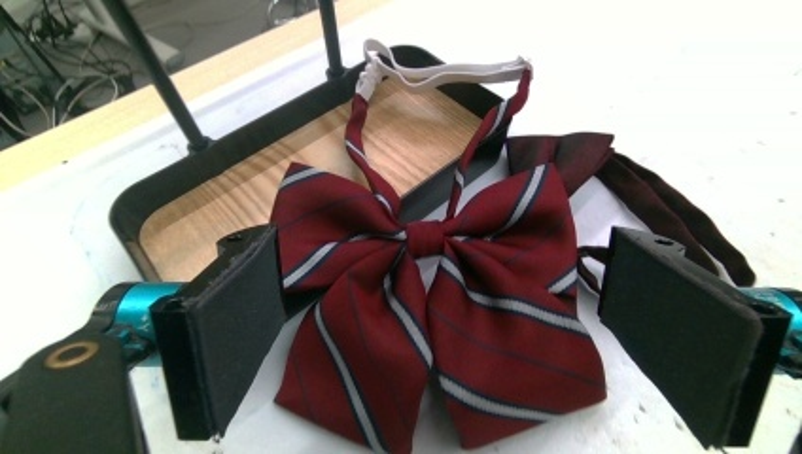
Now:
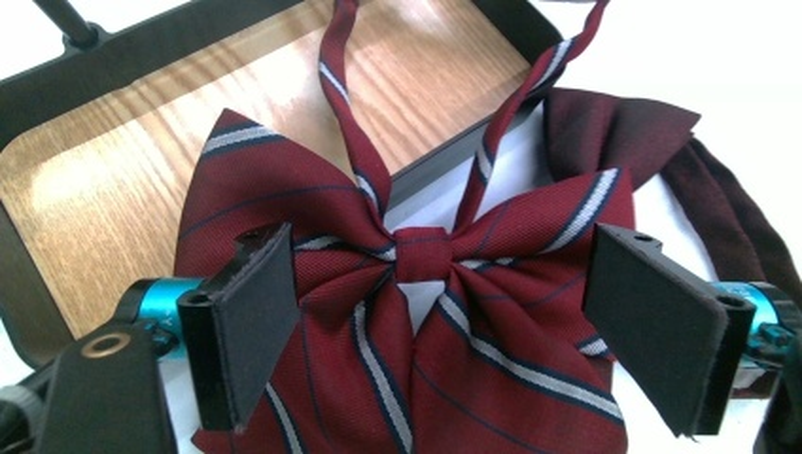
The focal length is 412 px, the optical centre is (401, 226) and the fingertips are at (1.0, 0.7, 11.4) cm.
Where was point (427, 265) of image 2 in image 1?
[428, 240]
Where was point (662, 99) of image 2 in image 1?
[586, 131]
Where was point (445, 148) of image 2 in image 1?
[434, 177]
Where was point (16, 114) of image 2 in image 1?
[153, 199]
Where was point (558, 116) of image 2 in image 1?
[516, 153]
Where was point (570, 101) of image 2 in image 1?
[523, 143]
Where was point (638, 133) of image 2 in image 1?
[571, 153]
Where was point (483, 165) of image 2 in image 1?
[458, 178]
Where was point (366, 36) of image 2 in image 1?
[375, 125]
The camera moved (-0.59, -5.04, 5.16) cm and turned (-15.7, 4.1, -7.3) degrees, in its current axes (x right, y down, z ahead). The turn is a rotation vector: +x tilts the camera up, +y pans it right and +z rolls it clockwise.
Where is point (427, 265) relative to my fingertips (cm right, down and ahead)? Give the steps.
In image 1: (428, 240)
Lens distortion: small
With the camera's turn undone = (428, 240) rotated by (15.7, -4.1, 7.3) degrees = (404, 127)
Shift in y = 127 − 265 = -138 px
Pixels from centre = 127 − 226 = -99 px
Depth = (focal length × move down − pixels from centre × move ahead) / shift = (412 × (-5.04) − (-99) × 5.16) / (-138) = (-2076.48 − (-510.84)) / (-138) = -1565.64 / (-138) = 11.3 cm
Right of the camera = (x − centre x) × depth / focal length = (427 − 401) × 11.3 / 412 = 0.7 cm
Down from the camera = (y − centre y) × depth / focal length = (265 − 226) × 11.3 / 412 = 1.1 cm
From the fingertips = (right, down, depth) − fingertips = (0.7, 1.1, 11.3) − (1.0, 0.7, 11.4) = (-0.3, 0.4, -0.1) cm
Between the fingers? yes
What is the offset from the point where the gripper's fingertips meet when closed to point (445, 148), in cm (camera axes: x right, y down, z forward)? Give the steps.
In image 1: (434, 177)
Lens distortion: small
With the camera's turn undone = (434, 177) rotated by (15.7, -4.1, 7.3) degrees = (420, 59)
Shift in y = 59 − 148 = -89 px
Pixels from centre = 59 − 226 = -167 px
Depth = (focal length × move down − pixels from centre × move ahead) / shift = (412 × (-5.04) − (-167) × 5.16) / (-89) = (-2076.48 − (-861.72)) / (-89) = -1214.76 / (-89) = 13.6 cm
Right of the camera = (x − centre x) × depth / focal length = (445 − 401) × 13.6 / 412 = 1.5 cm
Down from the camera = (y − centre y) × depth / focal length = (148 − 226) × 13.6 / 412 = -2.6 cm
From the fingertips = (right, down, depth) − fingertips = (1.5, -2.6, 13.6) − (1.0, 0.7, 11.4) = (0.5, -3.3, 2.2) cm
Between the fingers? no
